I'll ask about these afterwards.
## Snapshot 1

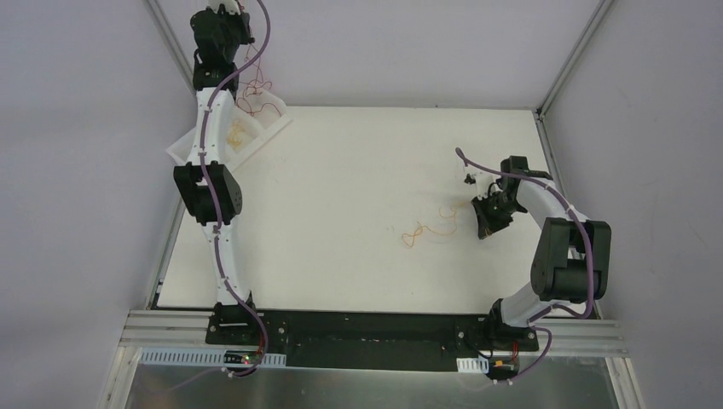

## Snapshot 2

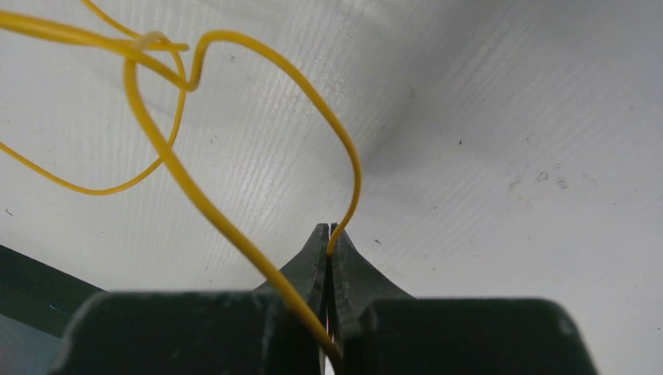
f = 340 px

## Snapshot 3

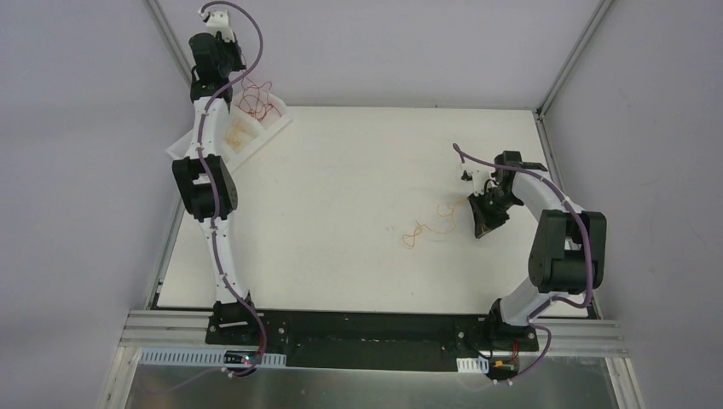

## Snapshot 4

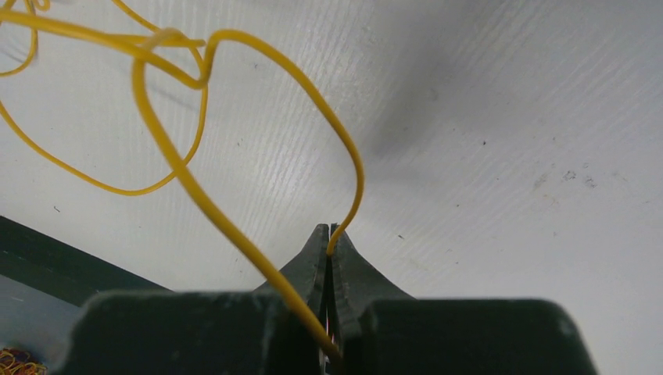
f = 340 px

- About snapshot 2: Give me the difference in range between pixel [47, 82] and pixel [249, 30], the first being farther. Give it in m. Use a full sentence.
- Taking pixel [249, 30] as the reference, pixel [47, 82] is farther away by 0.032 meters.
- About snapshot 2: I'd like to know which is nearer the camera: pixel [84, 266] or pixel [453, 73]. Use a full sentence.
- Of pixel [84, 266] and pixel [453, 73], the shallower in depth is pixel [453, 73].
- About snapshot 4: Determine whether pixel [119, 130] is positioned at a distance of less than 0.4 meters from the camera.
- yes
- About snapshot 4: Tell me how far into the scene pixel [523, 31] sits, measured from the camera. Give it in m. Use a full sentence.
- Pixel [523, 31] is at a depth of 0.114 meters.
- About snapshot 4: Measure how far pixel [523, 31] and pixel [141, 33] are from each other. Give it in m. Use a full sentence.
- Pixel [523, 31] and pixel [141, 33] are 0.152 meters apart.
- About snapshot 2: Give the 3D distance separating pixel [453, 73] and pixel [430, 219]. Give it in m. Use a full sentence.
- Measured point to point, pixel [453, 73] and pixel [430, 219] are 0.072 meters apart.
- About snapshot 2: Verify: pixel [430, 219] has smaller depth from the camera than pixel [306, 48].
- no
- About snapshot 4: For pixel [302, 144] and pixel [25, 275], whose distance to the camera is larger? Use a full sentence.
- Between pixel [302, 144] and pixel [25, 275], the object deeper in the scene is pixel [25, 275].
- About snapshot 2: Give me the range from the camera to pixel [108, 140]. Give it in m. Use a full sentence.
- Pixel [108, 140] sits 0.179 meters from the camera.
